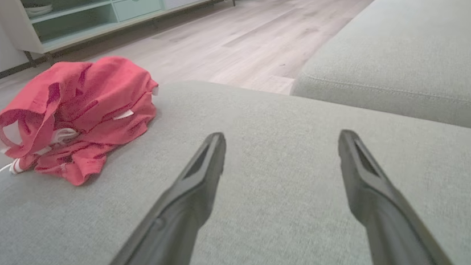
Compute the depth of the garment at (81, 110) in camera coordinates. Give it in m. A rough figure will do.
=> ~0.36 m
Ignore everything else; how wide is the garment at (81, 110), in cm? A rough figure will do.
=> ~14 cm
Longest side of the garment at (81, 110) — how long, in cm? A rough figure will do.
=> ~22 cm
